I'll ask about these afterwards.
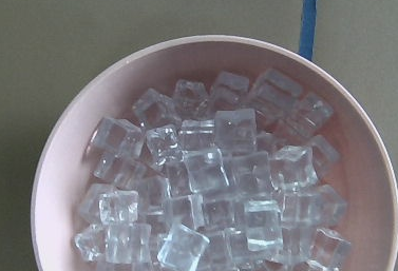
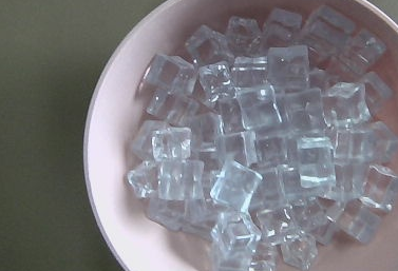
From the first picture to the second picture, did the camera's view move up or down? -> down
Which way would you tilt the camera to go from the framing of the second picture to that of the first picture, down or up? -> up
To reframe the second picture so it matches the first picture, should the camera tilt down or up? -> up
